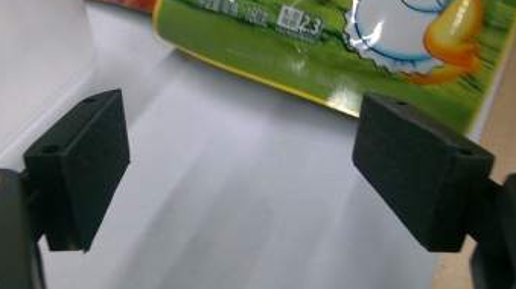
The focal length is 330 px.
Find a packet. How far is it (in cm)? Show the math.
Location: (338, 17)
Edge pixels: (162, 34), (512, 34)
Size in the image = 512 - 162 = 350 px
True size ≈ 14.4 cm
Distance = focal length × true size / size in the image = 330 × 14.4 / 350 = 13.6 cm
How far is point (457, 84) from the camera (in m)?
0.132
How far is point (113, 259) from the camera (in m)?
0.123
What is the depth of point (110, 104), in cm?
9.5
